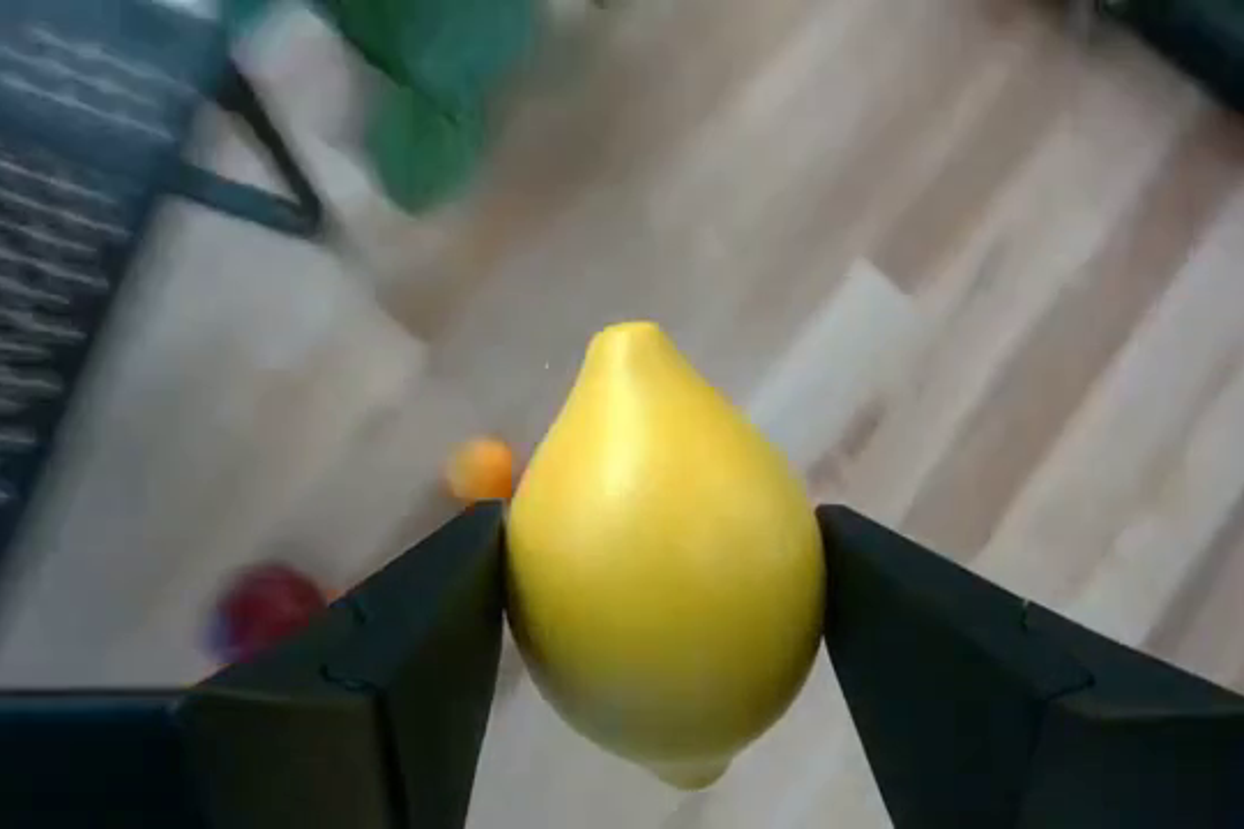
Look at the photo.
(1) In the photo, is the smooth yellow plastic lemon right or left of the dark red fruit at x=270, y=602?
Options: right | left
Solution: right
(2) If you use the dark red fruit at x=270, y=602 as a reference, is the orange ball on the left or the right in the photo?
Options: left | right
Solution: right
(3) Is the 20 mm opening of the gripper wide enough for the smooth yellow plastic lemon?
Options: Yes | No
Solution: No
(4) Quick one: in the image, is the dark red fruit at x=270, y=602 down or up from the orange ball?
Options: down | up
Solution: down
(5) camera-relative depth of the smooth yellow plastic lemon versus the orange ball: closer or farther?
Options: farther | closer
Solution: closer
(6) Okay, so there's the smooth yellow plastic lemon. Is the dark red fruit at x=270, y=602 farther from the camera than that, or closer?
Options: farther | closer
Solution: farther
